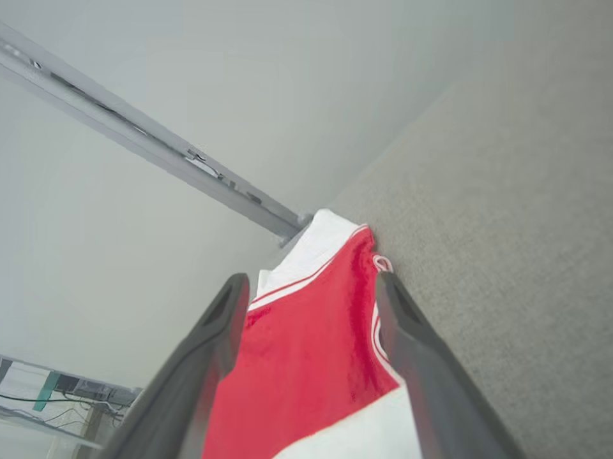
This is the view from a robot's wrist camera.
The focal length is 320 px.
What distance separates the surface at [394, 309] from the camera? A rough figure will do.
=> 9 centimeters or so.
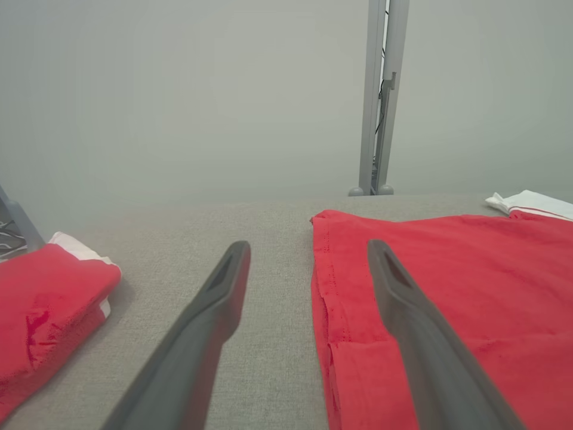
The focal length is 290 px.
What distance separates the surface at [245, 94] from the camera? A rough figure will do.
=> 65 centimeters or so.
